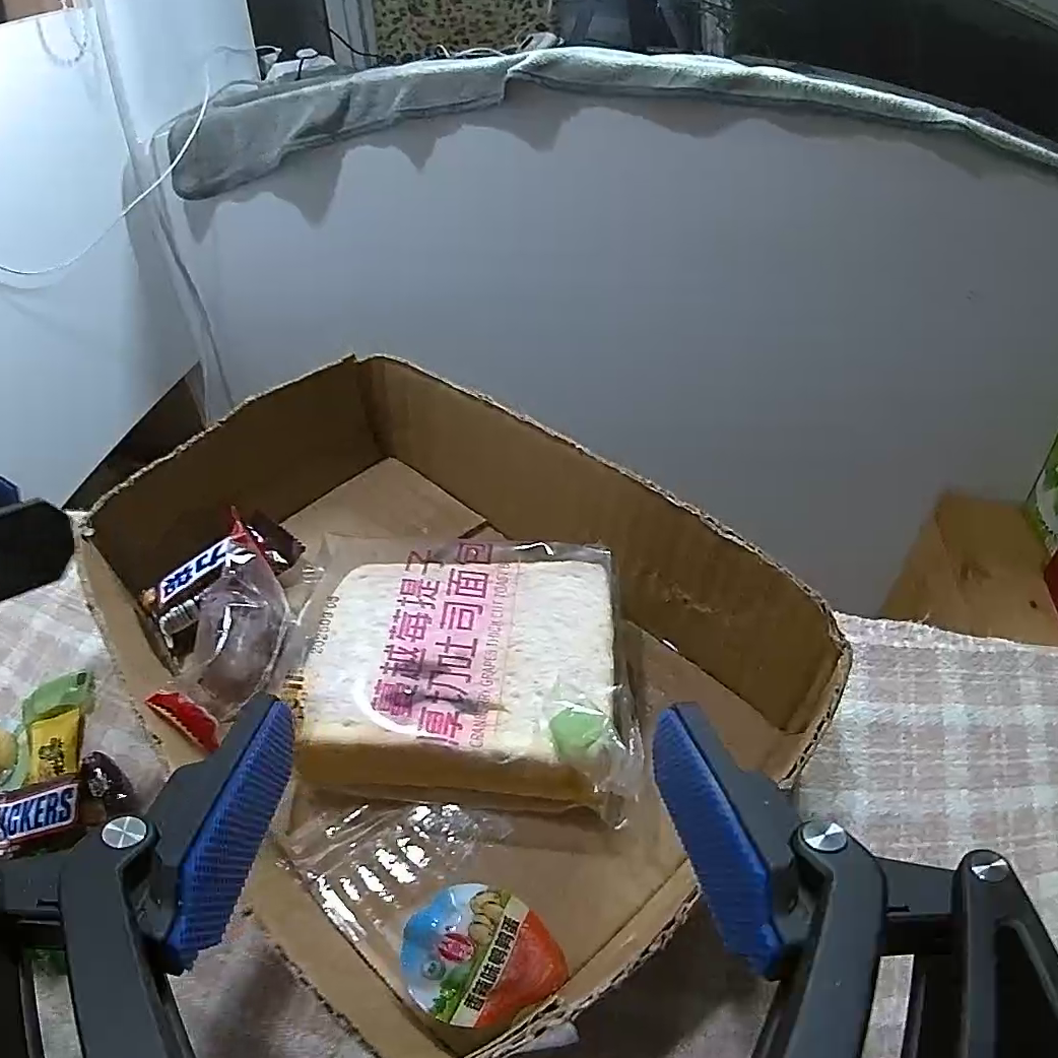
Input: Compared with panning right, does panning the camera left carry less or more chance of the red-edged packet at (168, 704) blocking the middle of the view?
Output: more
Input: After rotating the image a quarter turn to the right, would the red-edged packet at (168, 704) sit above or below the bagged bread slice at (439, 676)?
Output: above
